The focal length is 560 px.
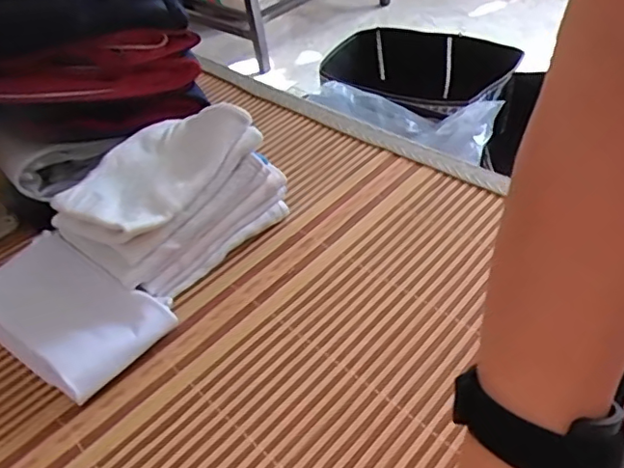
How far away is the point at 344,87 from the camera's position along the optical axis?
4.168 ft

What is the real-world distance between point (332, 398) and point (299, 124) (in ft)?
1.103

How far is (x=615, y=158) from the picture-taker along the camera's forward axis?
0.619 ft

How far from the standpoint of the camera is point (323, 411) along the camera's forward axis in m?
0.370

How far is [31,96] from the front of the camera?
50.1 cm

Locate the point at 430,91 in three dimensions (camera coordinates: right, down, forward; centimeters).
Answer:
(35.9, -43.1, 166.5)

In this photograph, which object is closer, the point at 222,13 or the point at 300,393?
the point at 300,393

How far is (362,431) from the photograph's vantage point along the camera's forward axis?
35.6cm

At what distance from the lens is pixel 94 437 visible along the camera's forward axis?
38.1 centimetres

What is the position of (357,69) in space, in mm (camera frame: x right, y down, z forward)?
(125, -452, 1530)

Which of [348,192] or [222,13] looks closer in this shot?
[348,192]

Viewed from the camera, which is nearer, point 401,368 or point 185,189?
point 401,368

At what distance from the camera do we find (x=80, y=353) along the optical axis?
40.5cm

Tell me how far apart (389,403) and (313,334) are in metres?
0.078

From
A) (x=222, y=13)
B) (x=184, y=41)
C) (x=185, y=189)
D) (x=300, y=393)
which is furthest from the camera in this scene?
(x=222, y=13)

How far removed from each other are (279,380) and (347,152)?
0.262 metres

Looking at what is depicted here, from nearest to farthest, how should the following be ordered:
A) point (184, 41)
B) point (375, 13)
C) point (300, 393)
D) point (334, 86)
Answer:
point (300, 393)
point (184, 41)
point (334, 86)
point (375, 13)

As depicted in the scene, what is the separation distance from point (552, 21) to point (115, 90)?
5.835 ft

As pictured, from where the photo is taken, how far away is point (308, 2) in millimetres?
2050

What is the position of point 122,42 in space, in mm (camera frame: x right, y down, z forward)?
(-171, -173, 518)

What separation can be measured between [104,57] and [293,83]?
1.388 m

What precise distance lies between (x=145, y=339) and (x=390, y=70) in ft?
4.413

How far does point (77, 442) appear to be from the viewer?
379 millimetres
